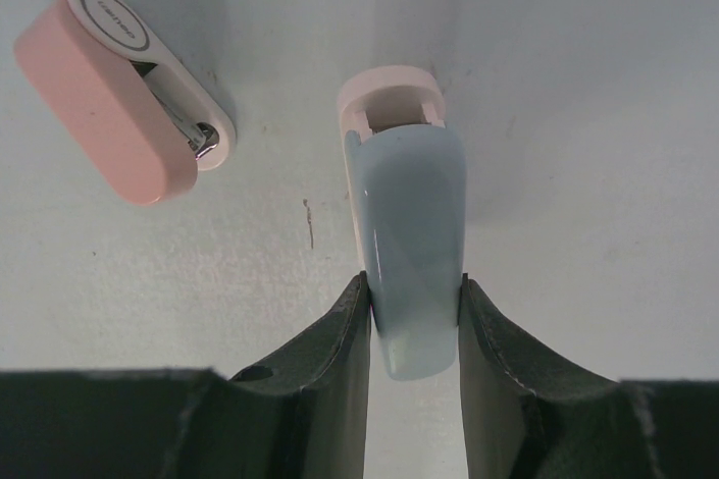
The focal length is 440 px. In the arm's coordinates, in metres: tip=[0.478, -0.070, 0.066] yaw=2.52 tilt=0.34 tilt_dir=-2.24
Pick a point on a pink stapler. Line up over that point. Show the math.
Pink stapler: pixel (119, 101)
Where the gripper would land: (417, 284)
Gap right in the picture ≈ -0.087 m
Gap up in the picture ≈ 0.060 m
Picture right, in the arm's axes = (cos(yaw), sin(yaw)) = (cos(2.52), sin(2.52)) = (-0.813, 0.582)
Picture up, in the arm's axes = (-sin(yaw), cos(yaw)) = (-0.582, -0.813)
Move = gap right × picture right + gap up × picture up = -0.087 × (-0.813, 0.582) + 0.060 × (-0.582, -0.813) = (0.036, -0.099) m
New position = tip + move = (0.478, -0.070) + (0.036, -0.099) = (0.514, -0.169) m
Length of the move = √(0.036² + (-0.099)²) = 0.105 m
Lined up before the move (within 0.02 m)? 0.105 ≥ 0.02, so no
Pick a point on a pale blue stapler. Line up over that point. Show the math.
Pale blue stapler: pixel (407, 229)
Where the gripper would land: (417, 284)
Gap right in the picture ≈ -0.003 m
Gap up in the picture ≈ 0.036 m
Picture right, in the arm's axes = (cos(yaw), sin(yaw)) = (cos(2.52), sin(2.52)) = (-0.813, 0.582)
Picture up, in the arm's axes = (-sin(yaw), cos(yaw)) = (-0.582, -0.813)
Move = gap right × picture right + gap up × picture up = -0.003 × (-0.813, 0.582) + 0.036 × (-0.582, -0.813) = (-0.019, -0.031) m
New position = tip + move = (0.478, -0.070) + (-0.019, -0.031) = (0.459, -0.101) m
Length of the move = √((-0.019)² + (-0.031)²) = 0.036 m
Lined up before the move (within 0.02 m)? 0.036 ≥ 0.02, so no
